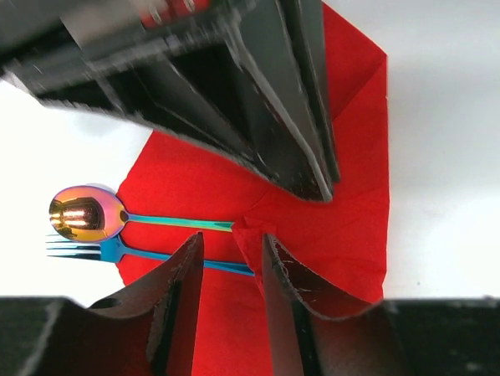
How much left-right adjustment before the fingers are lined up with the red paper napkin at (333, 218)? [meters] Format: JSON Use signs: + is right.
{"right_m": 0.049}
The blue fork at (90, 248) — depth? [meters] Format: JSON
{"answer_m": 0.228}
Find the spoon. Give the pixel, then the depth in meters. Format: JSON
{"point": [85, 213], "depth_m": 0.208}
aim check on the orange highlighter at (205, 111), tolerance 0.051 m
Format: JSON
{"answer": null}
